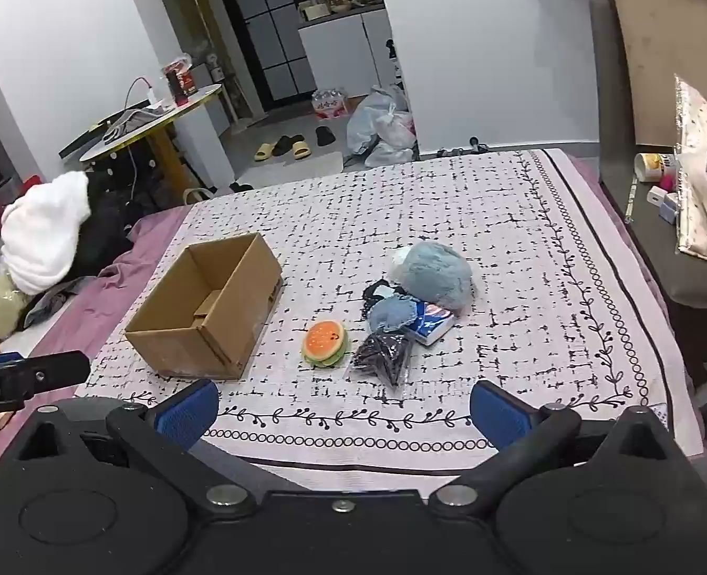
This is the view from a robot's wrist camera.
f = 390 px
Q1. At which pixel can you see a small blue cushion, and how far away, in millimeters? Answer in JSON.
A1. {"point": [392, 314], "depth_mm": 455}

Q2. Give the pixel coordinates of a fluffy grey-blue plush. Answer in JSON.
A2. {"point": [437, 275]}

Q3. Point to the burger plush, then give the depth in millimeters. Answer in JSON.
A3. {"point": [325, 344], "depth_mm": 443}

